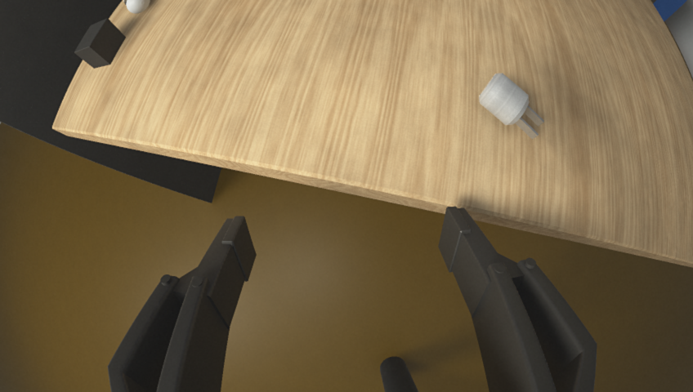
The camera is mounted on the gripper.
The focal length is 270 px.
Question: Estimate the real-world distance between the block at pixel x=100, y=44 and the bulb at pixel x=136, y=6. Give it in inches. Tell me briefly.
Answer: 2.3 inches

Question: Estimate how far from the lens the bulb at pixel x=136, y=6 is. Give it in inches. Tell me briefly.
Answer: The camera is 6.4 inches from the bulb at pixel x=136, y=6.

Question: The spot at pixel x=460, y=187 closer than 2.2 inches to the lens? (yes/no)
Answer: No

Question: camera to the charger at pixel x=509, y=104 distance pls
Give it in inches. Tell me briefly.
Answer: 5.0 inches from the camera.

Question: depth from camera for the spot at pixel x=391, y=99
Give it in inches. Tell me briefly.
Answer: I'd say 5.8 inches.

